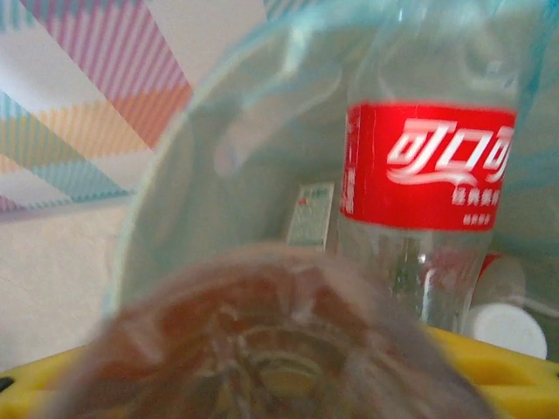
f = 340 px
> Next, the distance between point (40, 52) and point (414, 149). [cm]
32.2 cm
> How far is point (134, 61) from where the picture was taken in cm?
30.4 cm
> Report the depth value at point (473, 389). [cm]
5.8 cm
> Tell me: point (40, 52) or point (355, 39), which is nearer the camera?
point (355, 39)
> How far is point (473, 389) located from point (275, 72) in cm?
14.1 cm
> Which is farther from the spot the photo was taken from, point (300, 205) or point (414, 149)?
point (300, 205)
